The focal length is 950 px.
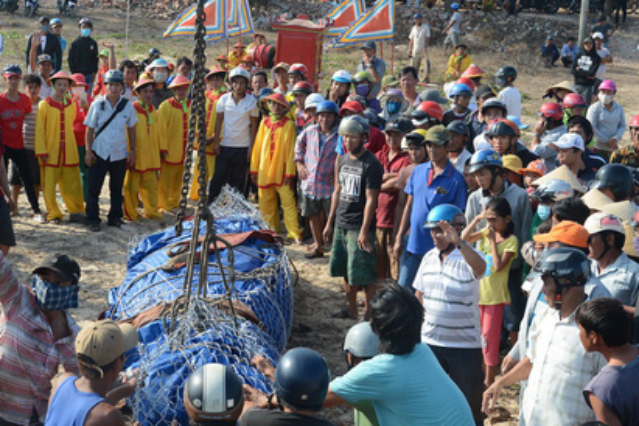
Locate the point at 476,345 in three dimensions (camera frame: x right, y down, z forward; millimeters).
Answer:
(904, 769, 5639)

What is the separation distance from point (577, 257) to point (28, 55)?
36.9ft

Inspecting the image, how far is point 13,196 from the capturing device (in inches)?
406

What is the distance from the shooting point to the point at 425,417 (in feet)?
12.6

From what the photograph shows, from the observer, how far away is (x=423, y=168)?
706 centimetres

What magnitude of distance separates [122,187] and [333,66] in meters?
12.1

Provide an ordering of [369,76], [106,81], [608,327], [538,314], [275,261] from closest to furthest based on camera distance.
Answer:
1. [608,327]
2. [538,314]
3. [275,261]
4. [106,81]
5. [369,76]

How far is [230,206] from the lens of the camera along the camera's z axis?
26.8 ft

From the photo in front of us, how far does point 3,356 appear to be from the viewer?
4.28 m

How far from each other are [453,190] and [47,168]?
196 inches

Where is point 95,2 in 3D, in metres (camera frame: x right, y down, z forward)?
(-6.86, -6.47, 28.61)

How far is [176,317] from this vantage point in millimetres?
5501

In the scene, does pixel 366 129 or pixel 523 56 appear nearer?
pixel 366 129

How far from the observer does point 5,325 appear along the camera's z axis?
434 centimetres

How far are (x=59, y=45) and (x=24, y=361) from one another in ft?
34.9

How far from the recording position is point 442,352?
5.62m

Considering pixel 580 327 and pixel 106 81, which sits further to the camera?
pixel 106 81

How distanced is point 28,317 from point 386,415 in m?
1.70

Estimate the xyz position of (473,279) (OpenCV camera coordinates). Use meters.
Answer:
(0.88, 0.38, 5.62)

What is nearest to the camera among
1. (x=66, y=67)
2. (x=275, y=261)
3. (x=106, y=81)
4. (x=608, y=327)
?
(x=608, y=327)

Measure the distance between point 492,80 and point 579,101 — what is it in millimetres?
13117

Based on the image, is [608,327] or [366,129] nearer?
[608,327]

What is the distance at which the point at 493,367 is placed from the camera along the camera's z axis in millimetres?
6468
